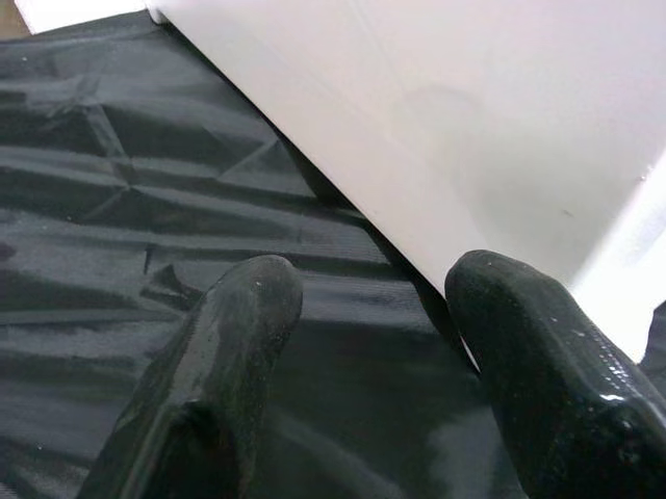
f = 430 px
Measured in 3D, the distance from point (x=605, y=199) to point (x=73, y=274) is 8.8 in.
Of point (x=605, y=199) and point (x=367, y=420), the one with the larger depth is point (x=367, y=420).
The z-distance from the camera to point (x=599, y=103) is 3.7 in.
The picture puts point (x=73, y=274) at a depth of 8.2 in.
